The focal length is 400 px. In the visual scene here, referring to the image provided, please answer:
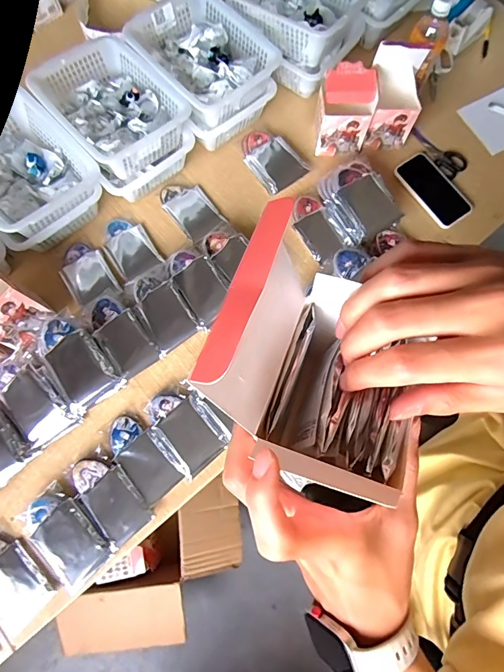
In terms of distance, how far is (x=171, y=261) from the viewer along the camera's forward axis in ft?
2.404

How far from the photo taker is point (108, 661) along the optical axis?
1214 millimetres

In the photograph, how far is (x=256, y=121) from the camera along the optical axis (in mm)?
842

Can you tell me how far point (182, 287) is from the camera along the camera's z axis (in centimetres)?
72.3

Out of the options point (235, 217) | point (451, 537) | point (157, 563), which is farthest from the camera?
point (157, 563)

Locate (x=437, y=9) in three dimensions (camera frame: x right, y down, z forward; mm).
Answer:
(313, -550, 675)

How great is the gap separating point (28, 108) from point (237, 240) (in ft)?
1.363

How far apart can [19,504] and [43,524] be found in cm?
6.5

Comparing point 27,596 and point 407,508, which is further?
point 27,596

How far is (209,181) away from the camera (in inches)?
32.17

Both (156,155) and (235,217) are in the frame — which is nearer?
(156,155)

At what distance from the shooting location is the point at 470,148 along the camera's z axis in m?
0.867

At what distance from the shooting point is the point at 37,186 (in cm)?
70.5

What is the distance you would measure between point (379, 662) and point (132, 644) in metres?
1.193

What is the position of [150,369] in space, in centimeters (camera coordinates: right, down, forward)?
(-18.6, 6.1, 73.2)

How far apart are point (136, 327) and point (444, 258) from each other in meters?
0.571

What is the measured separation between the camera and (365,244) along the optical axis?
78.8cm

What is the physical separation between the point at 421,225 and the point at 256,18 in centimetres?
50.6

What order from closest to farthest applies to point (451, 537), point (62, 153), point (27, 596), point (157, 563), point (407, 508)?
point (407, 508)
point (451, 537)
point (27, 596)
point (62, 153)
point (157, 563)

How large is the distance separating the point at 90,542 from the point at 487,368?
0.655 metres

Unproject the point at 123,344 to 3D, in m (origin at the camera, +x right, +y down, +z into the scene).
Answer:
(-0.226, 0.015, 0.707)

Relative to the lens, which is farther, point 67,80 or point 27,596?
point 67,80

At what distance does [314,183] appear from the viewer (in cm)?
83.2
